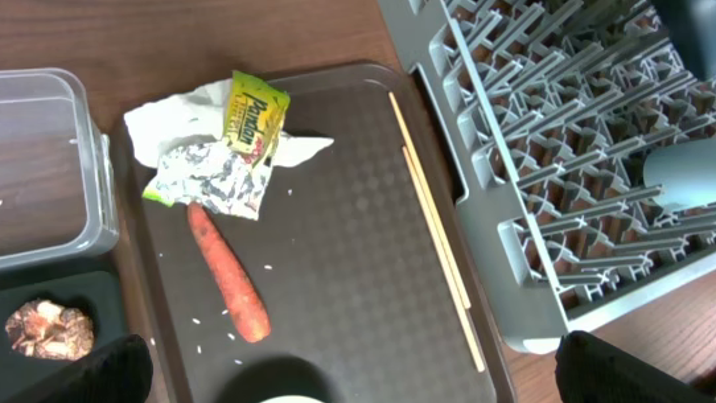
**Depth to the surface at <391, 241>, please. Use m.**
approx. 0.431 metres

**Check which of the surface at <389, 7> and the surface at <54, 58> is farther from the camera.**
the surface at <389, 7>

**Calculate the distance from the surface at <148, 201> to the surface at <377, 3>. Use m.**
approx. 0.326 metres

**How far does the camera sit from the surface at <264, 160>? Use m.**
approx. 0.378 metres

